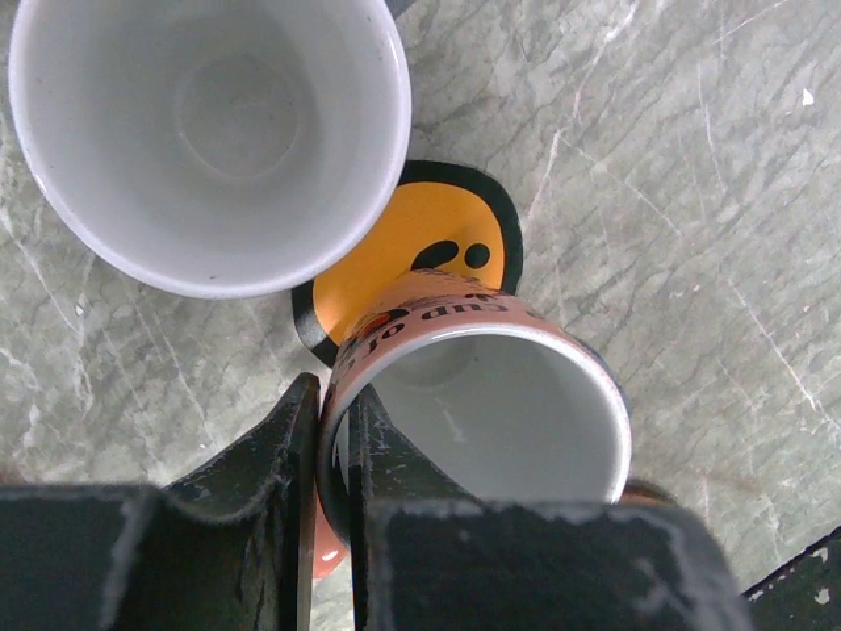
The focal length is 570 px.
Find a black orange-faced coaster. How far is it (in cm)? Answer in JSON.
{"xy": [446, 229], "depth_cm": 20.6}
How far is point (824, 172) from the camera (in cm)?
22.4
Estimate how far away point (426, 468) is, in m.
0.09
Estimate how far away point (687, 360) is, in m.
0.24
